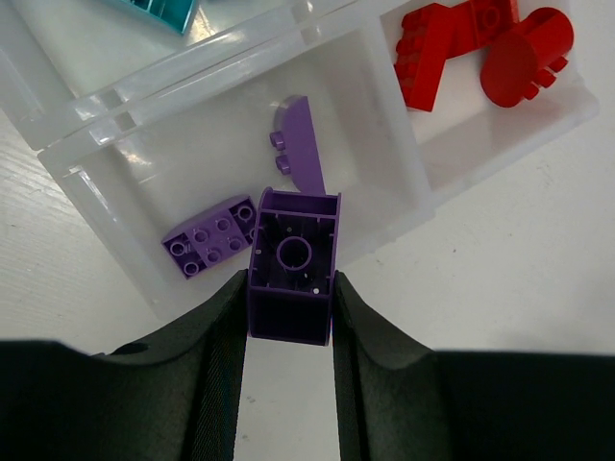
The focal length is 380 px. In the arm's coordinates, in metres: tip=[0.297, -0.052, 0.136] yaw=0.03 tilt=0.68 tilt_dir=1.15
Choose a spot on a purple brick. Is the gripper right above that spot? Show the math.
Purple brick: at (218, 232)
Spot straight below the gripper: (291, 277)
Error right in the picture ≈ -0.017 m
Error up in the picture ≈ -0.009 m (as if seen from straight overhead; perspective puts the point's pixel above the landing spot)
Picture right, in the arm's axes = (cos(yaw), sin(yaw)) = (cos(0.03), sin(0.03)) = (1.000, 0.030)
Picture up, in the arm's axes = (-sin(yaw), cos(yaw)) = (-0.030, 1.000)
Move = error right × picture right + error up × picture up = -0.017 × (1.000, 0.030) + (-0.009) × (-0.030, 1.000) = (-0.017, -0.010) m
Goal = tip + move = (0.297, -0.052) + (-0.017, -0.010) = (0.280, -0.062) m
Length of the move = √((-0.017)² + (-0.010)²) = 0.01972 m
Lined up (within 0.02 m)? 0.01972 < 0.02, so yes
